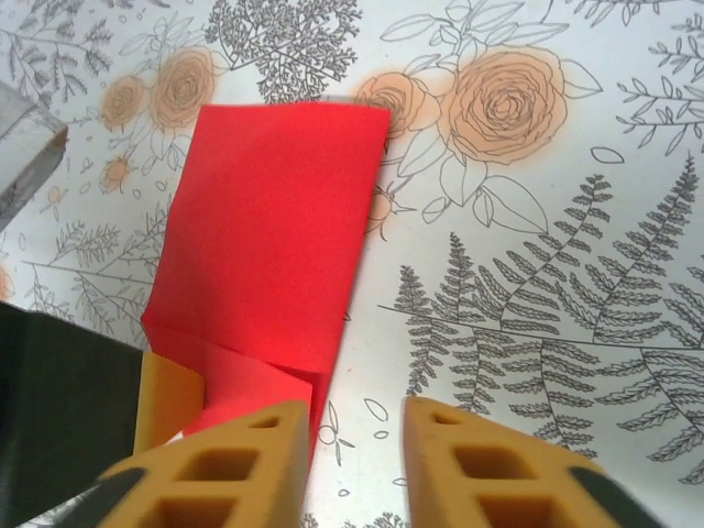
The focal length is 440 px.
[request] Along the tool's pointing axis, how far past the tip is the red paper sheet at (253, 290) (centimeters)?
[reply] Around 7.9 cm to go.
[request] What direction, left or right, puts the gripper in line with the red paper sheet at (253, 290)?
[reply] Left!
